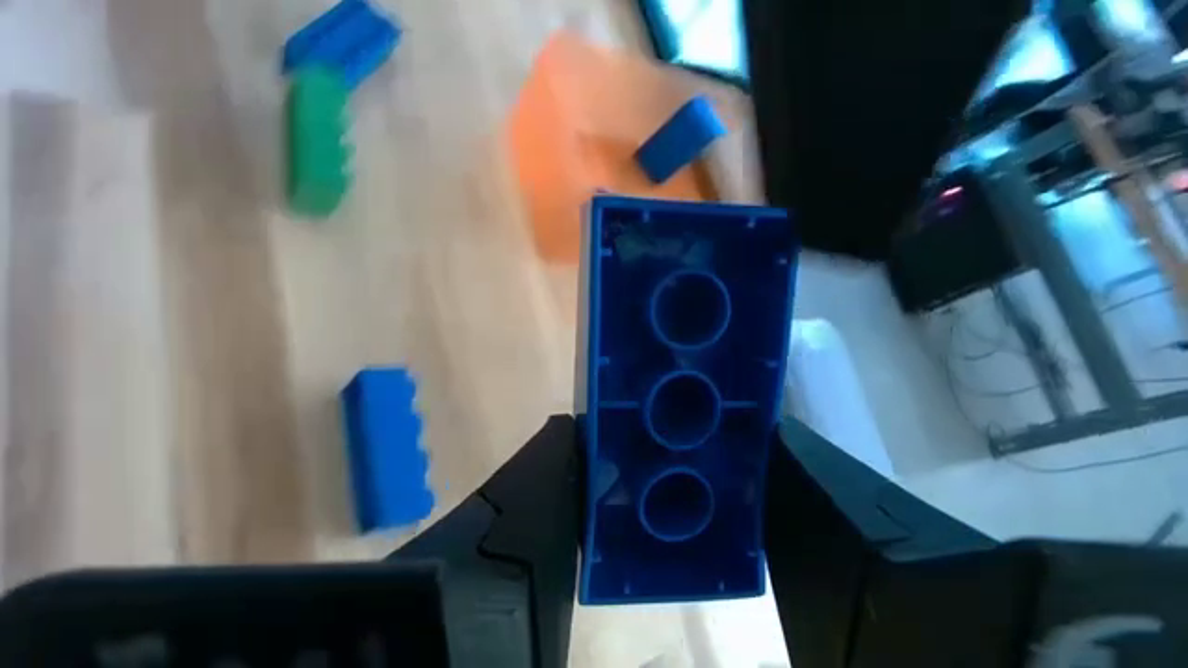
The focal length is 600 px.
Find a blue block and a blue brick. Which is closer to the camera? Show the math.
Blue block: pixel (687, 260), depth ≈ 9.2 cm
Blue brick: pixel (687, 132), depth ≈ 42.1 cm
Compare the depths: 9.2 < 42.1
Closer to the camera: blue block
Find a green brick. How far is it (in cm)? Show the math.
Pixel: (316, 108)
Opposite edges: (316, 67), (320, 215)
Size in pixels = sqrt((320 - 316)^2 + (215 - 67)^2) = 148 px
Physical size ≈ 7.0 cm
Distance from the camera = focal length * physical size / size in pixels = 600 * 7.0 / 148 = 28.4 cm
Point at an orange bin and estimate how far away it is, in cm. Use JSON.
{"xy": [600, 95], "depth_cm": 40.8}
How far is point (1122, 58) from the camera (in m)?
2.75
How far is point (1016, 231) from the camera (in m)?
2.52
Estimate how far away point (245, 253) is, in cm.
26.3
